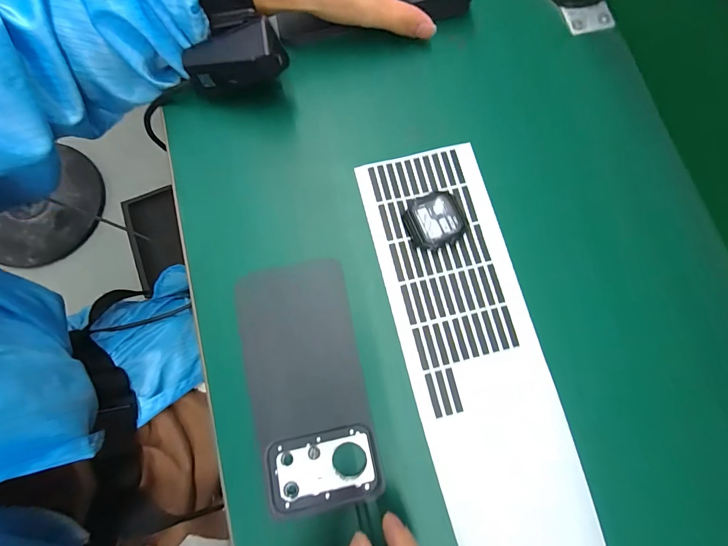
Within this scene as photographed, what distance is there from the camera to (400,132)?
0.318 metres

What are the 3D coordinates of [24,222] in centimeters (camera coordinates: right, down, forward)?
(-91.5, -13.5, 95.2)

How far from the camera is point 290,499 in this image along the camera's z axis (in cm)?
21.9

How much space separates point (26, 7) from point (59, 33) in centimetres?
1.8

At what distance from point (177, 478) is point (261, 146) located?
0.306 metres

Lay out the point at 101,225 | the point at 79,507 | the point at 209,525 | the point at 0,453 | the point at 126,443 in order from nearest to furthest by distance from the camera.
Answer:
the point at 0,453 < the point at 79,507 < the point at 126,443 < the point at 209,525 < the point at 101,225

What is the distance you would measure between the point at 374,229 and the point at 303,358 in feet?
0.351

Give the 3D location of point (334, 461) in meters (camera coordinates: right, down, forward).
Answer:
(-0.019, 0.122, 0.228)

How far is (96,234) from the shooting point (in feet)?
3.360

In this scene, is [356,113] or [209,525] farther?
[209,525]

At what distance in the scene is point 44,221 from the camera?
973mm

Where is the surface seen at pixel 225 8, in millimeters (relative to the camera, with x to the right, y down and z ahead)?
(-97, -185, 247)

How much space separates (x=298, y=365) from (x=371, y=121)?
0.210 metres

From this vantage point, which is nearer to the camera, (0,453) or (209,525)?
(0,453)

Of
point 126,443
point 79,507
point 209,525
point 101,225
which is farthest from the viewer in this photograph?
point 101,225

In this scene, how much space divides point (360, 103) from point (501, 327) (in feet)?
0.701

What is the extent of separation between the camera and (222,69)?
24.7cm

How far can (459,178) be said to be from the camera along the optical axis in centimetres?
27.3

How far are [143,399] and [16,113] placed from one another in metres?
0.242

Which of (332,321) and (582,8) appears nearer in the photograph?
(332,321)

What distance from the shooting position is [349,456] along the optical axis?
228 mm

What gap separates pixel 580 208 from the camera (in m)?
0.324

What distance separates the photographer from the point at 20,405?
0.189 metres
